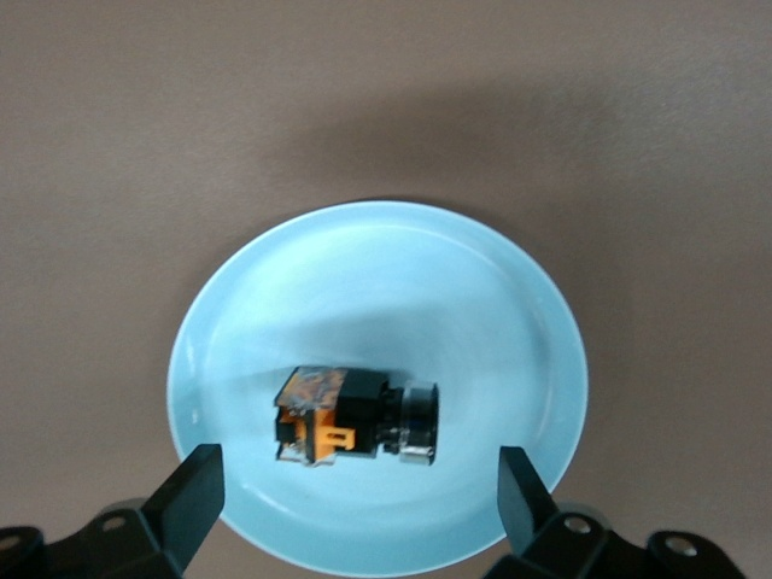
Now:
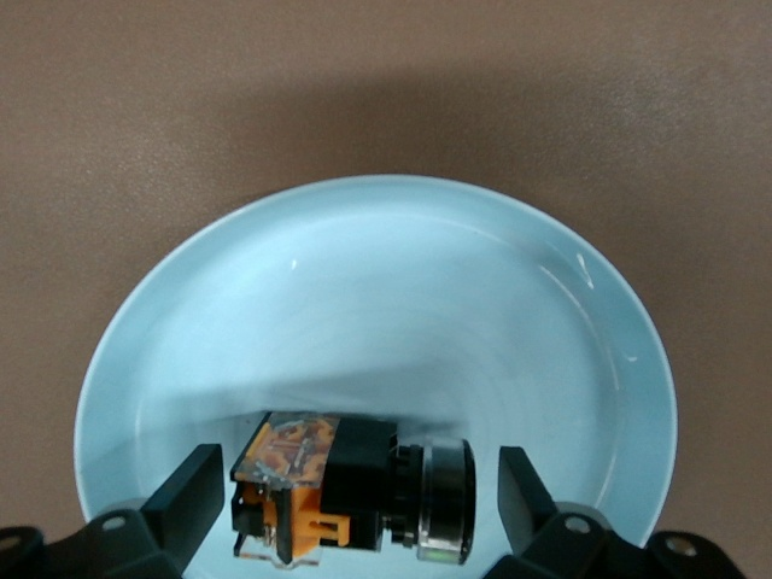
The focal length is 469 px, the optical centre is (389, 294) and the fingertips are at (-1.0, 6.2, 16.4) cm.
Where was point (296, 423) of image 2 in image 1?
[316, 374]
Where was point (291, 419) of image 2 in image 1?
[313, 371]
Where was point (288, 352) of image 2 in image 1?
[311, 323]
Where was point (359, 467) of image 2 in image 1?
[360, 398]
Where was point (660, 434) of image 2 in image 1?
[577, 384]
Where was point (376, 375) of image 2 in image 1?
[373, 339]
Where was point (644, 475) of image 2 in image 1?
[568, 413]
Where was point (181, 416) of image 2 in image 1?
[237, 370]
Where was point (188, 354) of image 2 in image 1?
[242, 325]
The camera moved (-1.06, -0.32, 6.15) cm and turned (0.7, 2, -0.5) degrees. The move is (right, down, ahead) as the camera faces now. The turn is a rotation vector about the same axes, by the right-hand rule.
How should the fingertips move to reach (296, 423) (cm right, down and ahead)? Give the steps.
In image 1: (316, 374)
Lens distortion: small
Without the rotation = (316, 374) rotated by (-0.7, -2, 0.5) degrees = (298, 380)
Parallax in y = 380 - 423 = -43 px
Pixels from centre = 380 - 294 = 86 px
Depth = (focal length · move down - pixels from centre · move ahead) / parallax = (469 · (-0.32) - 86 · 6.15) / (-43) = (-150.08 - 528.9) / (-43) = -678.98 / (-43) = 15.8 cm
Right of the camera = (x - centre x) · depth / focal length = (296 - 389) · 15.8 / 469 = -3.1 cm
Down from the camera = (y - centre y) · depth / focal length = (423 - 294) · 15.8 / 469 = 4.3 cm
Offset = (right, down, depth) - fingertips = (-3.1, 4.3, 15.8) - (-1.0, 6.2, 16.4) = (-2.1, -1.9, -0.6) cm
Between the fingers? no
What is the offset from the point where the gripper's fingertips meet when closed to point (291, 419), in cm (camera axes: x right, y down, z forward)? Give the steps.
In image 1: (313, 371)
Lens distortion: small
Without the rotation = (313, 371) rotated by (-0.7, -2, 0.5) degrees = (295, 377)
Parallax in y = 377 - 419 = -42 px
Pixels from centre = 377 - 294 = 83 px
Depth = (focal length · move down - pixels from centre · move ahead) / parallax = (469 · (-0.32) - 83 · 6.15) / (-42) = (-150.08 - 510.45) / (-42) = -660.53 / (-42) = 15.7 cm
Right of the camera = (x - centre x) · depth / focal length = (291 - 389) · 15.7 / 469 = -3.3 cm
Down from the camera = (y - centre y) · depth / focal length = (419 - 294) · 15.7 / 469 = 4.2 cm
Offset = (right, down, depth) - fingertips = (-3.3, 4.2, 15.7) - (-1.0, 6.2, 16.4) = (-2.3, -2.0, -0.7) cm
Between the fingers? no
